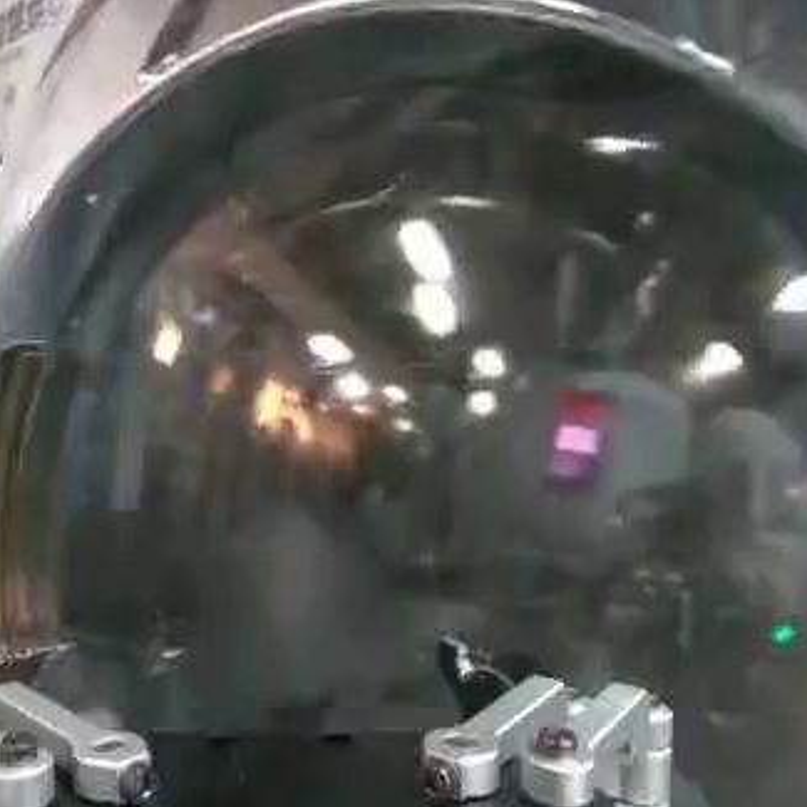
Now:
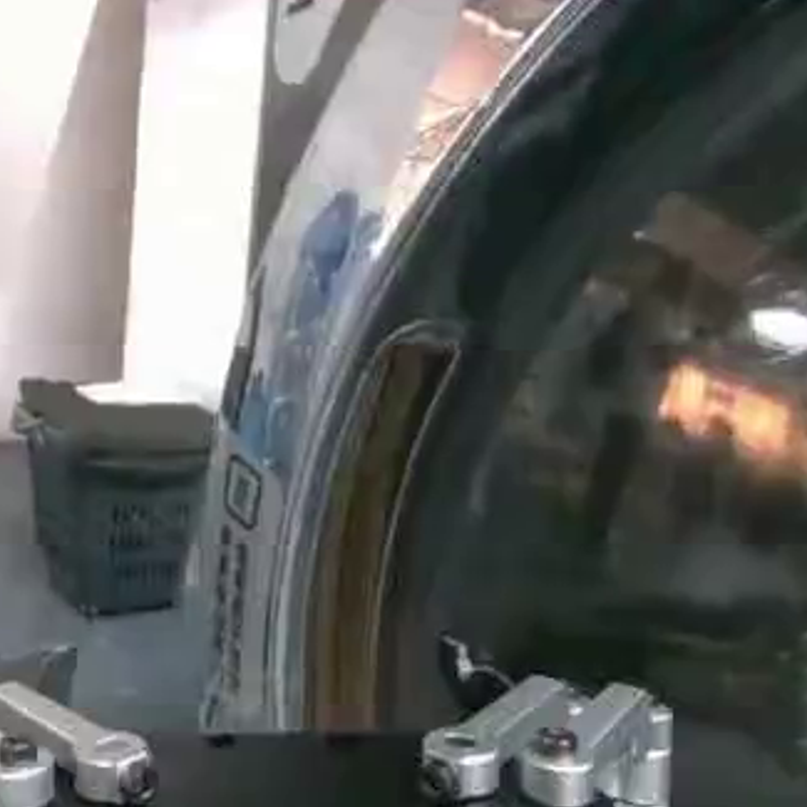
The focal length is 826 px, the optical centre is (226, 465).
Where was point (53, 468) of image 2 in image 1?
out of view
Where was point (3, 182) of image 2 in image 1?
out of view
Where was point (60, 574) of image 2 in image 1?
out of view
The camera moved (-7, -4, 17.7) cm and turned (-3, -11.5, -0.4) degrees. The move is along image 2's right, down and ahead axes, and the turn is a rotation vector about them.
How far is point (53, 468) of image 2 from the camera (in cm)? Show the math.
In image 1: out of view, so can't triangulate
Estimated depth ≈ 154.7 cm
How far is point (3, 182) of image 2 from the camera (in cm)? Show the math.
In image 1: out of view, so can't triangulate
Estimated depth ≈ 140.3 cm
